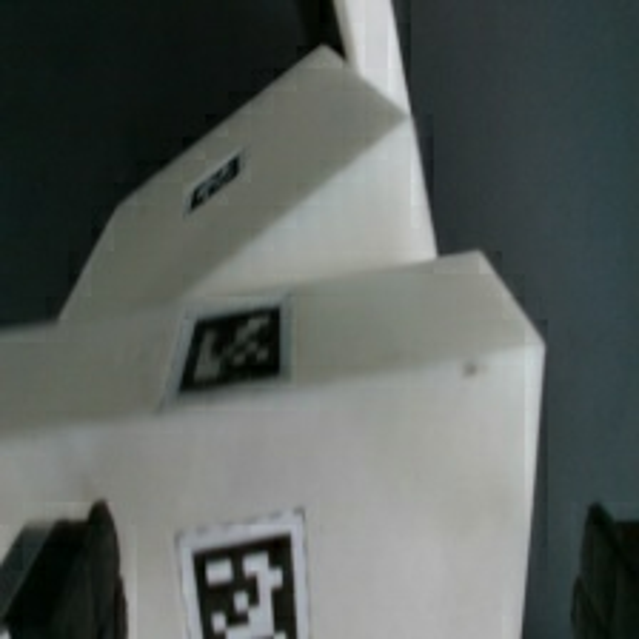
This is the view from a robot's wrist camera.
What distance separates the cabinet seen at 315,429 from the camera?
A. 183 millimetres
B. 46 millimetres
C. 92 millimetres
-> C. 92 millimetres
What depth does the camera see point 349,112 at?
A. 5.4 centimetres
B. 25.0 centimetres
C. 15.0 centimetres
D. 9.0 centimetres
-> C. 15.0 centimetres
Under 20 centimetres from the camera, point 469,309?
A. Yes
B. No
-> A. Yes
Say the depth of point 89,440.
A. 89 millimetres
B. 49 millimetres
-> A. 89 millimetres
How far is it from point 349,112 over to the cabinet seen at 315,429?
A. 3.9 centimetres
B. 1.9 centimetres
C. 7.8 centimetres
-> C. 7.8 centimetres
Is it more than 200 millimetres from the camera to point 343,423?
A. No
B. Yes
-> A. No
